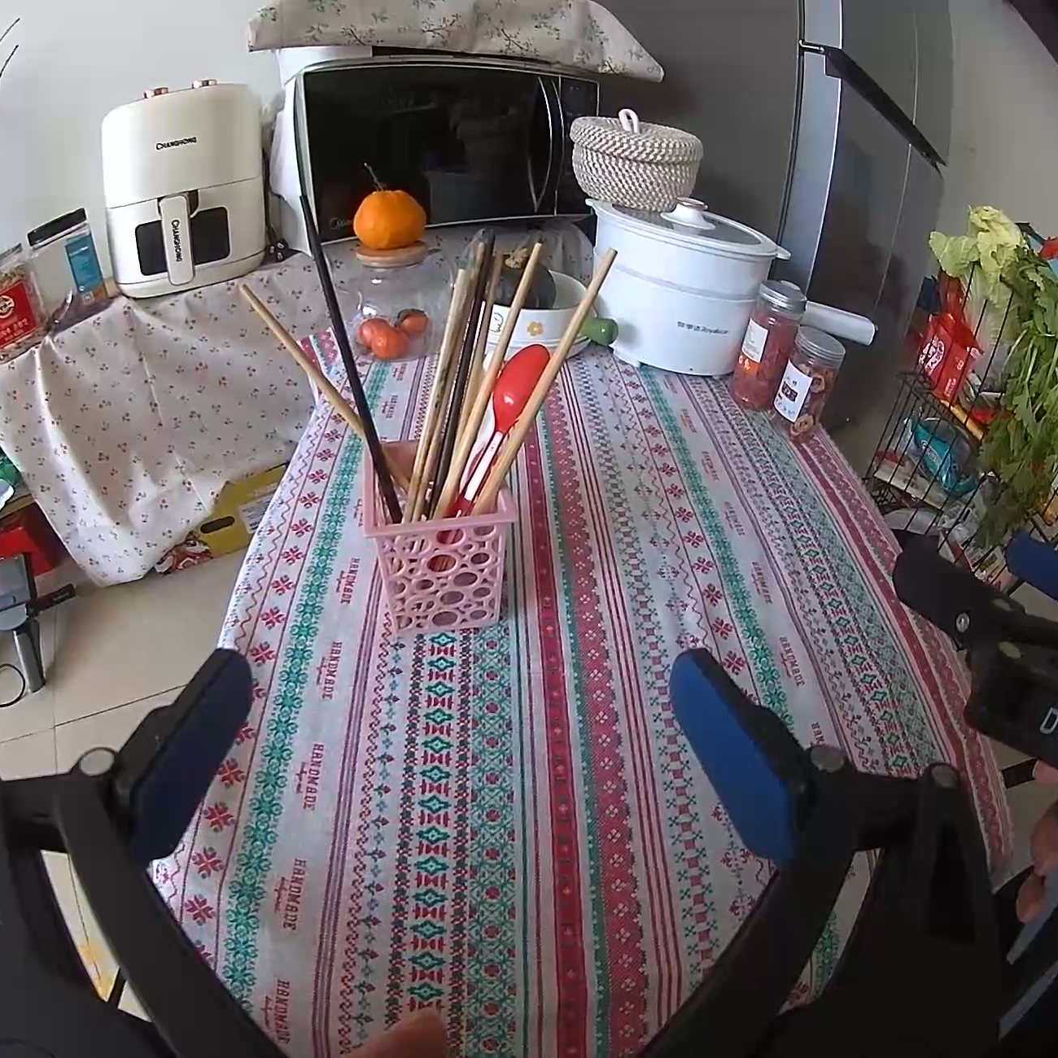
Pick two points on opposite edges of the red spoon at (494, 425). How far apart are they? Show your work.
True size: about 9.9 cm
Edge pixels: (454, 506), (535, 344)
Size in pixels = sqrt((535 - 454)^2 + (506 - 344)^2) = 181 px
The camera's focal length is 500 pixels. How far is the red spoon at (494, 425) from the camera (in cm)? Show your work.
Distance from the camera = focal length * true size / size in pixels = 500 * 9.9 / 181 = 27.3 cm
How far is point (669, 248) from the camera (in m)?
0.428
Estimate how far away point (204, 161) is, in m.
0.449
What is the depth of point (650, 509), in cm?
38.8
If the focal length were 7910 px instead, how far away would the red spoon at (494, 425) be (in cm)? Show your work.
Distance from the camera = focal length * true size / size in pixels = 7910 * 9.9 / 181 = 432.6 cm
